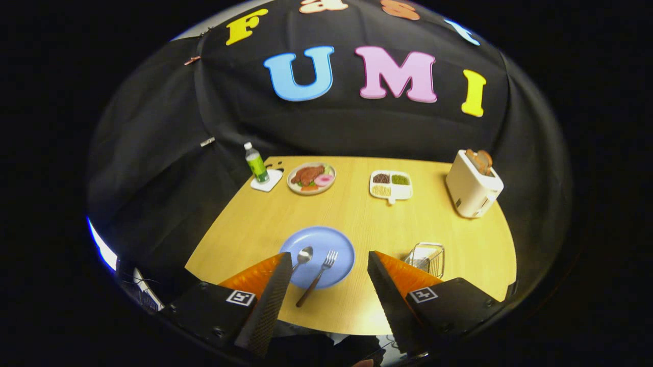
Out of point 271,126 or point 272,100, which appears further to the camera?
point 271,126

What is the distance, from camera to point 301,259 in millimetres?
411

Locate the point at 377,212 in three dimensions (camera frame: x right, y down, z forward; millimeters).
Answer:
(153, 82, 522)

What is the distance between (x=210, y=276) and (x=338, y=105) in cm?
91.3

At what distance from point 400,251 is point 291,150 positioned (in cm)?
78.4

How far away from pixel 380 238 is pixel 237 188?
1.050 metres

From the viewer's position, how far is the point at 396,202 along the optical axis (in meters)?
0.541

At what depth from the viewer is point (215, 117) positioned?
747 mm

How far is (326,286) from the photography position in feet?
1.076

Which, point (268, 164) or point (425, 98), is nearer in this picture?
point (425, 98)

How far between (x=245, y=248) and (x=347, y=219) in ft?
1.144

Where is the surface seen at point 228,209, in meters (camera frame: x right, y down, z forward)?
(-0.430, 0.095, 0.613)

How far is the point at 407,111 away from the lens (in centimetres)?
60.6

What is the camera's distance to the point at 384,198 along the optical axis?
564 millimetres

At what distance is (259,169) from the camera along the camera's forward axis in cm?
66.8

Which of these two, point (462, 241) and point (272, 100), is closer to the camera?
point (462, 241)

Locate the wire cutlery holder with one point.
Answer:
(427, 258)

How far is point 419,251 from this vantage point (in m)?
0.332

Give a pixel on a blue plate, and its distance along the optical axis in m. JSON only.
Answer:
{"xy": [336, 245], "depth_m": 0.436}
